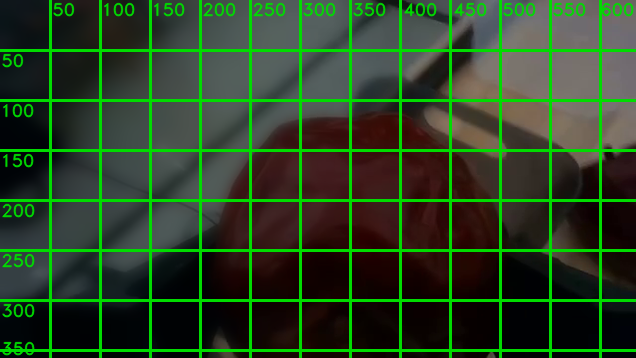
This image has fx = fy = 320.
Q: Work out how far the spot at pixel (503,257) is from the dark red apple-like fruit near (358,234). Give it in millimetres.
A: 41 millimeters
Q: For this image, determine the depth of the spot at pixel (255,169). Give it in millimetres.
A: 80 millimeters
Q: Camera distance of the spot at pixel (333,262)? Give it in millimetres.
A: 66 millimeters
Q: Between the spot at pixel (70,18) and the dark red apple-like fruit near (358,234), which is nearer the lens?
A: The dark red apple-like fruit near (358,234)
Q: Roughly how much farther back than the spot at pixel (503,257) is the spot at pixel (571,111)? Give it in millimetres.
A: 186 millimeters
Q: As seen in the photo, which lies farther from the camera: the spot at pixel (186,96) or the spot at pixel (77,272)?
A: The spot at pixel (186,96)
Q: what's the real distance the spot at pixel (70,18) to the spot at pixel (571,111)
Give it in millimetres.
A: 3204 millimeters
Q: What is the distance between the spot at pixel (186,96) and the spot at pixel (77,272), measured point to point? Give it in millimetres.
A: 999 millimeters
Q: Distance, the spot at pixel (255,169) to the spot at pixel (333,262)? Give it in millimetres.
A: 31 millimeters
